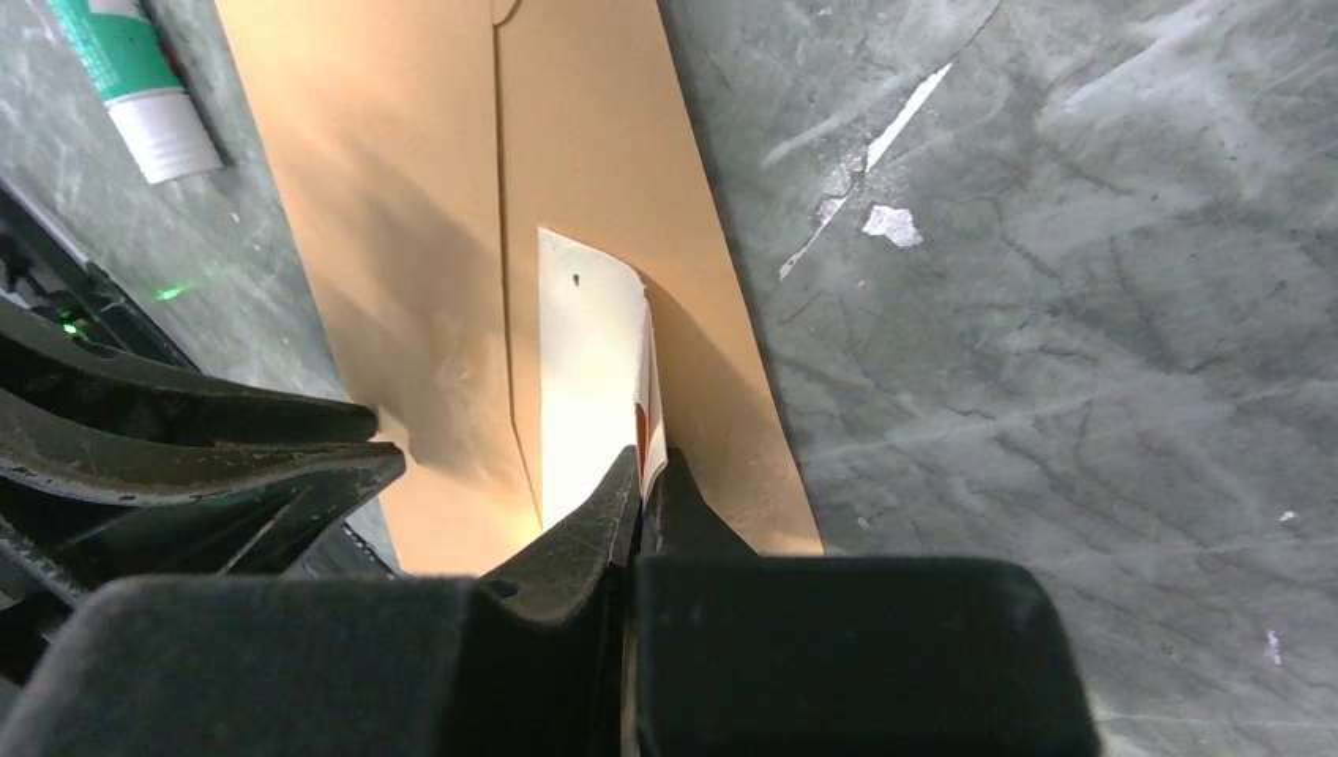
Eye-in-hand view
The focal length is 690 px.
### Any idea how wide the small white cap seen at (x=155, y=119) is in inches? Reply in plain English.
Maybe 0.8 in.

### depth check: the envelope seen at (x=470, y=122) vs the green-and-white glue stick seen at (x=119, y=71), which is farther
Reply in plain English.
Looks like the green-and-white glue stick.

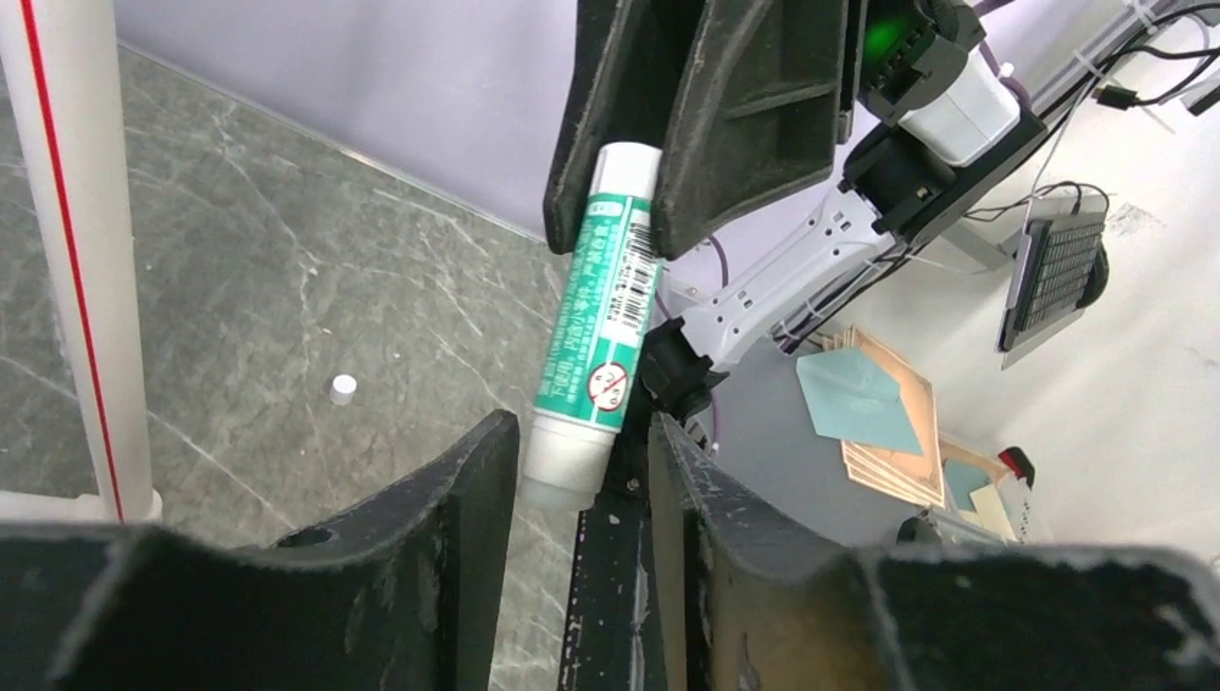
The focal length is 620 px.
### Any idea how wide the green-and-white glue stick tube seen at (x=612, y=279) is in inches? Reply in plain English.
Maybe 0.7 in.

### depth check: the small white cap seen at (x=344, y=382) vs the green-and-white glue stick tube seen at (x=612, y=279), which is farther
Reply in plain English.
Looks like the small white cap.

